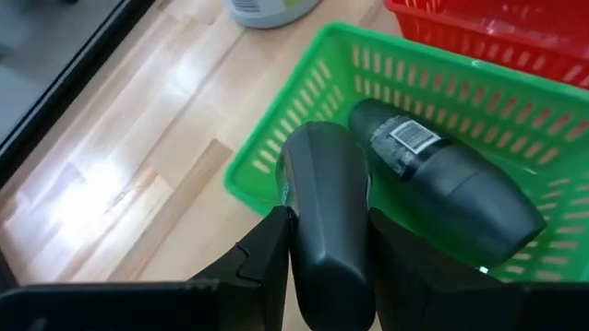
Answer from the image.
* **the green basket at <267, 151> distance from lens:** 17 centimeters
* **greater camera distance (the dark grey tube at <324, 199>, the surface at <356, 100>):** The surface at <356, 100>
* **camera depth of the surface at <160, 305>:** 4 centimeters
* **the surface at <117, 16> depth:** 32 centimeters
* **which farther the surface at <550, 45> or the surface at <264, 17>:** The surface at <264, 17>
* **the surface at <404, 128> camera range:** 16 centimeters
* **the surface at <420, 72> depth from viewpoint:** 15 centimeters
